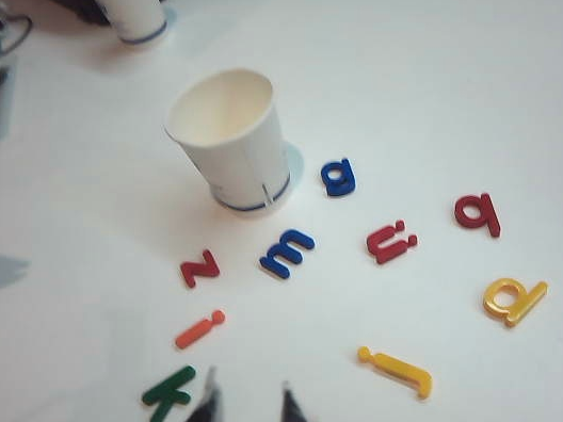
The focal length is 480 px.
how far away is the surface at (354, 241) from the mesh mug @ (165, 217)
I can't tell, because I don't see any mesh mug.
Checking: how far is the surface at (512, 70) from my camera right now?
Approximately 15.0in.
